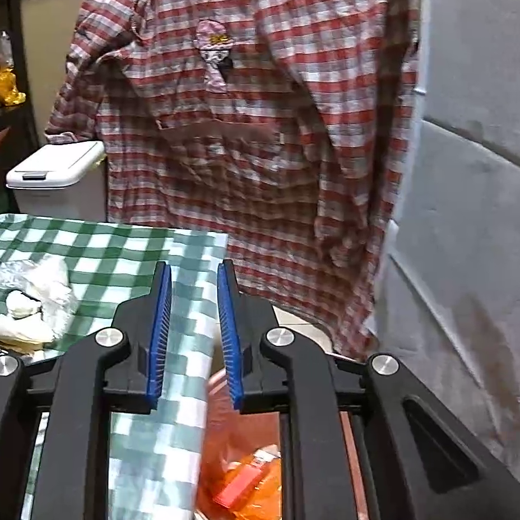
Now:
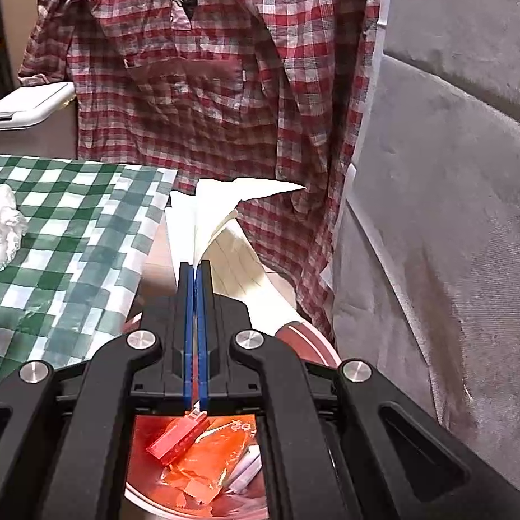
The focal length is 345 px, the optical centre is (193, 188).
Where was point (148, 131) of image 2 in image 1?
[180, 191]
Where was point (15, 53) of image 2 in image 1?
[41, 109]
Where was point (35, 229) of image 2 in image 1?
[95, 297]
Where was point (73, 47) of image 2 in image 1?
[103, 106]
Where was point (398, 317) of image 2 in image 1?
[449, 353]
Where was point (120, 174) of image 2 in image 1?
[173, 239]
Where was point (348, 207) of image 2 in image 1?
[392, 260]
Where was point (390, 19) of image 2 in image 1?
[429, 88]
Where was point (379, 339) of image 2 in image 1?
[431, 374]
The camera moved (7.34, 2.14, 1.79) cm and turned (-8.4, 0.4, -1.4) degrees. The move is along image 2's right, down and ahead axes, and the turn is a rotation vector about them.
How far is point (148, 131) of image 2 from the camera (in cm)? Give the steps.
Match in image 1: (180, 191)
Lens distortion: small
Without the rotation = (180, 191) rotated by (8.4, -0.4, 1.4) degrees = (178, 140)
Parallax in x = 178 − 148 = 30 px
Pixels from centre = 178 − 193 = -15 px
Depth = (focal length × move right − pixels from centre × move ahead) ÷ parallax = (345 × 7.34 − (-15) × 1.79) ÷ 30 = (2532.3 − (-26.85)) ÷ 30 = 2559.15 ÷ 30 = 85.3 cm
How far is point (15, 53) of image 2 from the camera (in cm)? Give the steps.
Match in image 1: (41, 109)
Lens distortion: too large to triangulate
Depth ≈ 81.4 cm
